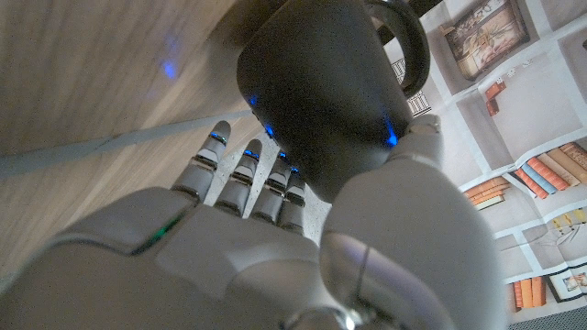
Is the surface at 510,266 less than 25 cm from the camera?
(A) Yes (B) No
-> (B)
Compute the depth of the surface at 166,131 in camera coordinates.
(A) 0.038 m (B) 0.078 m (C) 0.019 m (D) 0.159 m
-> (D)
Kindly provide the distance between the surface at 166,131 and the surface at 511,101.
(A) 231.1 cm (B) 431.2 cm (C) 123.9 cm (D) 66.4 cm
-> (D)
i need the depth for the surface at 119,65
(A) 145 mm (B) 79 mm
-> (B)
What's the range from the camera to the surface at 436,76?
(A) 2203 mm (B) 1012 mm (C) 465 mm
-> (C)
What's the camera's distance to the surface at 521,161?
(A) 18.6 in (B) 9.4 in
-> (A)
